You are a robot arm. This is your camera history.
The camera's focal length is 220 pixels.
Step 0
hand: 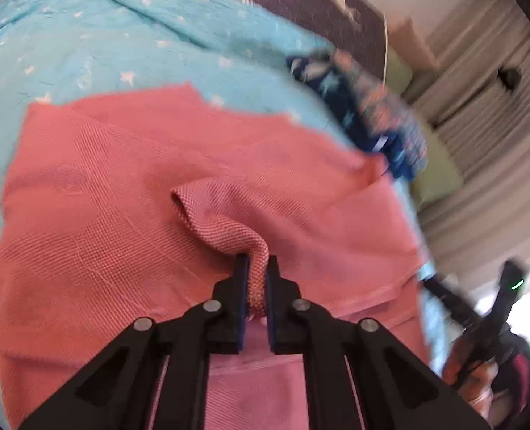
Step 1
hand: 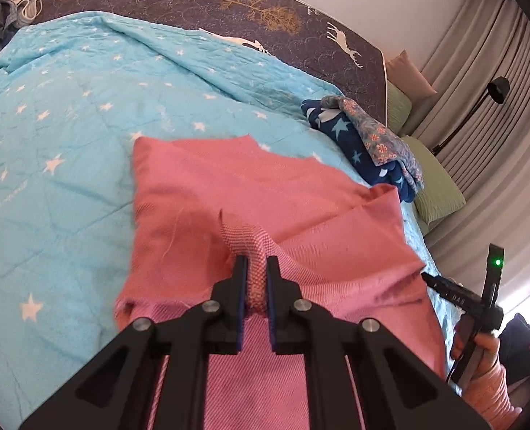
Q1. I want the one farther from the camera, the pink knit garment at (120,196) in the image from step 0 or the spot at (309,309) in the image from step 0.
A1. Measured from the camera, the farther of the pink knit garment at (120,196) in the image from step 0 and the spot at (309,309) in the image from step 0 is the pink knit garment at (120,196) in the image from step 0.

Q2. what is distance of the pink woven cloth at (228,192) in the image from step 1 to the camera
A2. The pink woven cloth at (228,192) in the image from step 1 sits 19 centimetres from the camera.

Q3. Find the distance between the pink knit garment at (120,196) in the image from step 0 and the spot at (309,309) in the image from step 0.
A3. A straight line from the pink knit garment at (120,196) in the image from step 0 to the spot at (309,309) in the image from step 0 would be 11 centimetres long.

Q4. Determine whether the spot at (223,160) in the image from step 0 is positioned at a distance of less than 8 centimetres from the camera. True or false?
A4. false

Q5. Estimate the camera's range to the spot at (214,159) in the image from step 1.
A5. Looking through the camera, the spot at (214,159) in the image from step 1 is about 21 centimetres away.

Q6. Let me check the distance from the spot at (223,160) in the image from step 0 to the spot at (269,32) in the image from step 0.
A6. The Euclidean distance from the spot at (223,160) in the image from step 0 to the spot at (269,32) in the image from step 0 measures 54 centimetres.

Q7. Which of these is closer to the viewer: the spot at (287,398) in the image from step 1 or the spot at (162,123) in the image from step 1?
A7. Between the spot at (287,398) in the image from step 1 and the spot at (162,123) in the image from step 1, the one that comes first in depth is the spot at (287,398) in the image from step 1.

